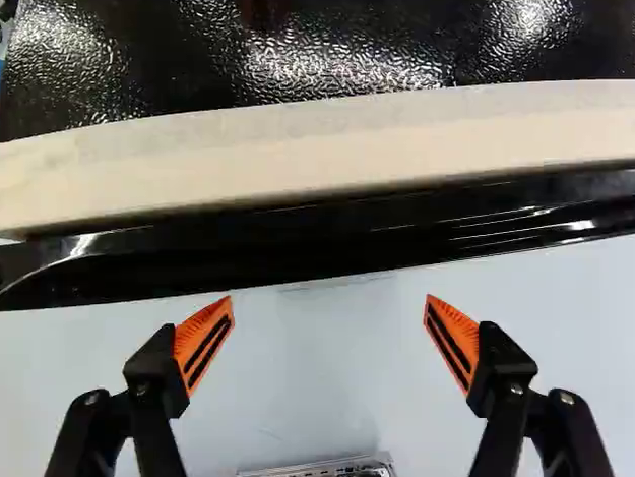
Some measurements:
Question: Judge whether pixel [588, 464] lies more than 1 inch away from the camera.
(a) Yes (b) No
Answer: a

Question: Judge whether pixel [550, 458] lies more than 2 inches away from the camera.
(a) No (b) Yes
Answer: b

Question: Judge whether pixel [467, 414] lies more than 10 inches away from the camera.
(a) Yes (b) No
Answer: a

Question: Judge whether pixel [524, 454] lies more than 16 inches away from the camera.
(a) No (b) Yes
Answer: b

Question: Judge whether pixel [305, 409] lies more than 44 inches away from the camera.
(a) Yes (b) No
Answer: b

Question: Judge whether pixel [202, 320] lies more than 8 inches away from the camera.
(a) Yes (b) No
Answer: b

